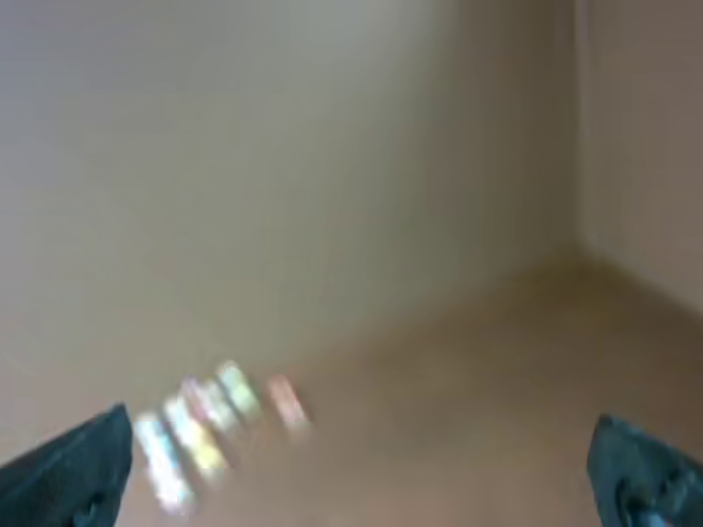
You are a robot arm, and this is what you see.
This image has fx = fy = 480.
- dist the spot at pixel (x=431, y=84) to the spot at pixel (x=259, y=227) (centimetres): 33
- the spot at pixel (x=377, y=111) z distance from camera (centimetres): 68
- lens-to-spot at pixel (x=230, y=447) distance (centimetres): 68
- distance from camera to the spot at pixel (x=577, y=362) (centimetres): 64
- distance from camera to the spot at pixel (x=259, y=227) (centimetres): 71
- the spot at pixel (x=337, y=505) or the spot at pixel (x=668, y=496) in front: spot at pixel (x=668, y=496)
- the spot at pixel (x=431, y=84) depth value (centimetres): 68
